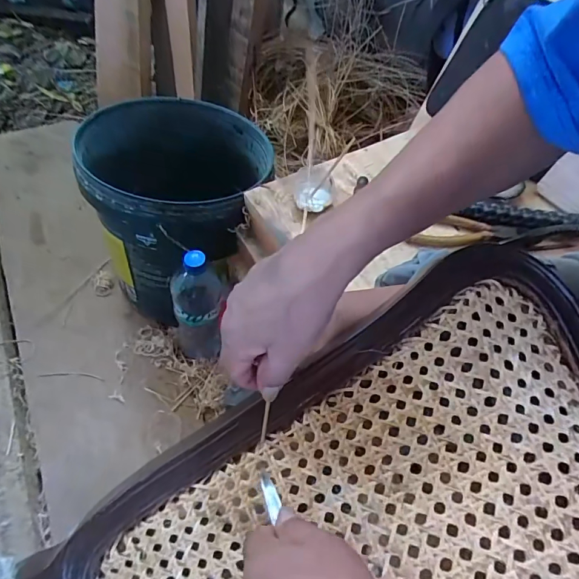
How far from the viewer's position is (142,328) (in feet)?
2.658

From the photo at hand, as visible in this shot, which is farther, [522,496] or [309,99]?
[309,99]

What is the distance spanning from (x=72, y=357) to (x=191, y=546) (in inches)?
21.96

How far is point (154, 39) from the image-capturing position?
1276 millimetres

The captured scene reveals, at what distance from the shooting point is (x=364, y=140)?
107.7 cm

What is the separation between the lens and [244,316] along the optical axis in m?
0.259

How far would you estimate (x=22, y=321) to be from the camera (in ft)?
2.655

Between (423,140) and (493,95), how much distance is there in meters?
0.049

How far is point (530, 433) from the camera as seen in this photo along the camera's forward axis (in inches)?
11.54

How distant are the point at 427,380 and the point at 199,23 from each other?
1.218 m

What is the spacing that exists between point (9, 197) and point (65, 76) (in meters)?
0.981

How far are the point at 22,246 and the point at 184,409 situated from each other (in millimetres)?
559

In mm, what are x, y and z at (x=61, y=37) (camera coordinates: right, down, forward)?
(-1071, -1182, 1926)

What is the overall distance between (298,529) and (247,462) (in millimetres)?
86

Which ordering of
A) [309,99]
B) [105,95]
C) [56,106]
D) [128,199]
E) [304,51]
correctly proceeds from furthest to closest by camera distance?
[56,106], [105,95], [304,51], [309,99], [128,199]

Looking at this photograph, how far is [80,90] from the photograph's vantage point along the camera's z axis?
1.640 metres

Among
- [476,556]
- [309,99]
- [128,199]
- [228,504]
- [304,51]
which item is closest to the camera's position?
[476,556]

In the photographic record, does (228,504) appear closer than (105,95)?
Yes

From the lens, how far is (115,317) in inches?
32.78

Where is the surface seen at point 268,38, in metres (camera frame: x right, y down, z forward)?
(-0.063, -0.757, 1.236)

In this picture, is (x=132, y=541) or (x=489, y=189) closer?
(x=489, y=189)

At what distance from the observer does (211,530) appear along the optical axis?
32.1 centimetres

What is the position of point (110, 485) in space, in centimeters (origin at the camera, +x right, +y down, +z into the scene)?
(-29.4, 32.2, 67.3)
